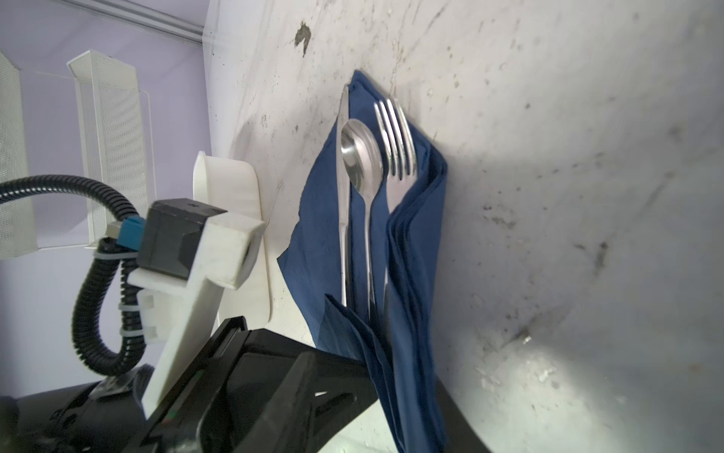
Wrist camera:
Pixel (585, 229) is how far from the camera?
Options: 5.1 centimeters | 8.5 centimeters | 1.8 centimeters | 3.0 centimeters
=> 8.5 centimeters
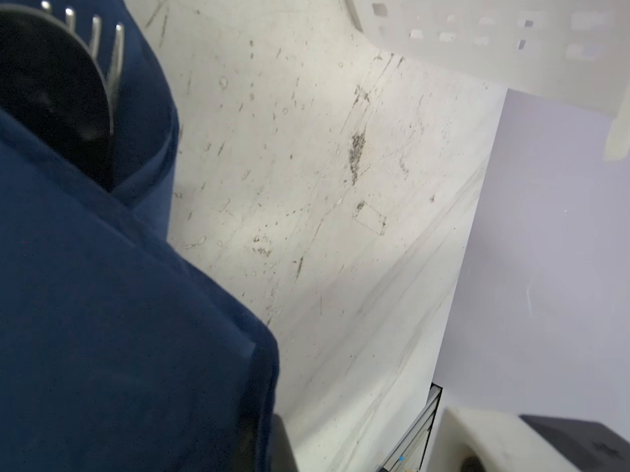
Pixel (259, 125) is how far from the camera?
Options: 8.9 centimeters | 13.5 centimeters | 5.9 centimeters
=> 13.5 centimeters
